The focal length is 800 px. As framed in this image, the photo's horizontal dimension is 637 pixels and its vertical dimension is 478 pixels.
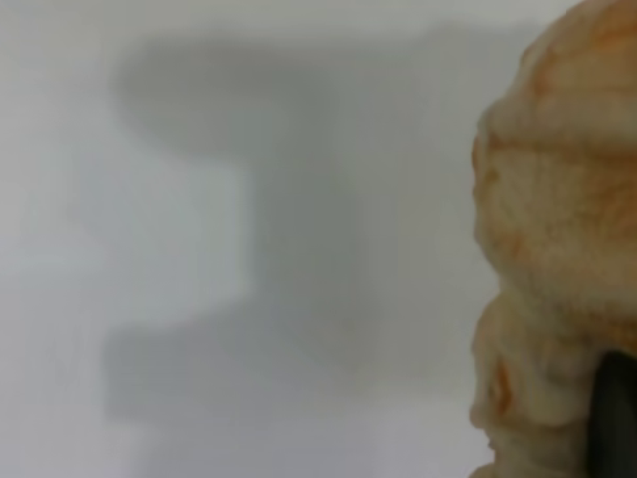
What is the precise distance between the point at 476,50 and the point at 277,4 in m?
0.057

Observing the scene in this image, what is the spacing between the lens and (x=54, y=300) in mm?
224

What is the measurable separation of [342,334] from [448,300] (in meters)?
0.032

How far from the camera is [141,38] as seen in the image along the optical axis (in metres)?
0.219

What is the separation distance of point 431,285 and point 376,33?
73 millimetres

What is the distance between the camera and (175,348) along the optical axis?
0.227m

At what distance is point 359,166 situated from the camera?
0.226 meters

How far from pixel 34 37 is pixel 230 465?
128 millimetres

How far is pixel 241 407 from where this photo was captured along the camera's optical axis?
22.9cm

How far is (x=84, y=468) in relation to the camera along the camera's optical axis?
228 millimetres

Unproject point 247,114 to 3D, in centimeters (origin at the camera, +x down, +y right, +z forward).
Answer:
(-3.4, -2.0, 22.3)

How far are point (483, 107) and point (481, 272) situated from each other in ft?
0.156

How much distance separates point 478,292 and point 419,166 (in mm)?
41

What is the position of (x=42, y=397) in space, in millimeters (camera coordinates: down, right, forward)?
(43, -74, 225)

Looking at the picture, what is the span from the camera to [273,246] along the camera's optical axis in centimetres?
22.6

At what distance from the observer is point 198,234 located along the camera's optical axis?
225 mm

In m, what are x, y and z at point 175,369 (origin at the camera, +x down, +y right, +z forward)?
(0.036, -0.040, 0.227)

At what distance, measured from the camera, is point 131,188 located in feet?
0.730
